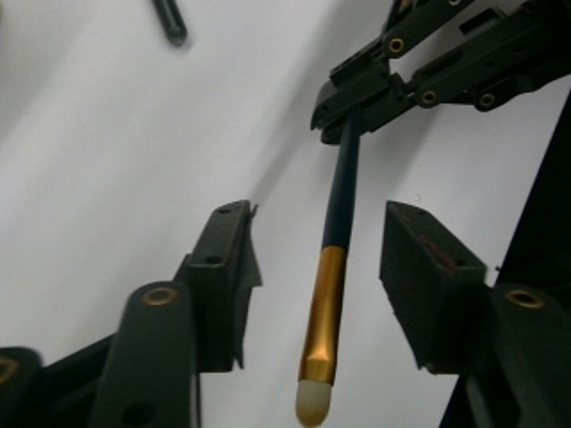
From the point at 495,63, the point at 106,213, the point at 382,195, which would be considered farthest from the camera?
the point at 382,195

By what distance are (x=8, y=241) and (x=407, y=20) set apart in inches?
7.82

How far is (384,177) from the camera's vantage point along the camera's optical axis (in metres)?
0.211

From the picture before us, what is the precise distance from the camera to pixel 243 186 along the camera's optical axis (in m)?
0.199

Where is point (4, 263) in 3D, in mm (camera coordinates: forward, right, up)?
(179, -132, -23)

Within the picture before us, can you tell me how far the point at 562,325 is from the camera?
64mm

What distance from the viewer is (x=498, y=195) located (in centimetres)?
21.9

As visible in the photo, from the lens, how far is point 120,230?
7.39 inches

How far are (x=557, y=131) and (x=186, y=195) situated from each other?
9.25 inches

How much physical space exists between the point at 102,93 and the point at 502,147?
0.725ft

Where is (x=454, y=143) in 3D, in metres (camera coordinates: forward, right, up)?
(0.219, 0.095, 0.040)

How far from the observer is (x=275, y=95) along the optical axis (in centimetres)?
20.8

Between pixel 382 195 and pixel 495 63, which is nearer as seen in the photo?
pixel 495 63

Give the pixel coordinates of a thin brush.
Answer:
(331, 295)

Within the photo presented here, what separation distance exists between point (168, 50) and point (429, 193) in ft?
0.524

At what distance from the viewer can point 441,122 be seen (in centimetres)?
22.0

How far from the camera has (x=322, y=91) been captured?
6.78 inches

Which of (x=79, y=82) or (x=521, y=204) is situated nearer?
(x=79, y=82)
